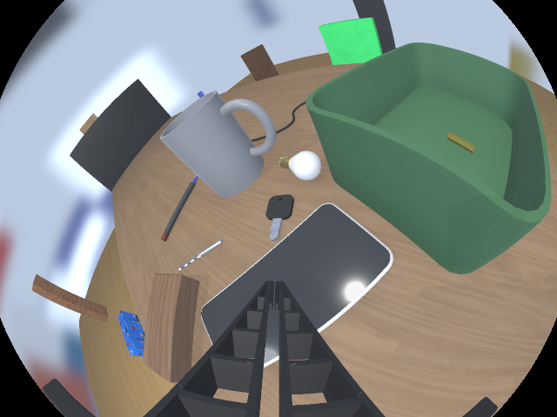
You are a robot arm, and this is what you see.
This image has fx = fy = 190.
Along the viewing direction, how far away is the phone at (312,271)?
approx. 113 mm

Camera-to-spot at pixel (171,205) range?
approx. 263 mm

What's the spatial distance between the key at (278,213) and the block at (171,326)?
approx. 134 mm

Pick the nearer of the mug at (219,142) and the block at (171,326).
the block

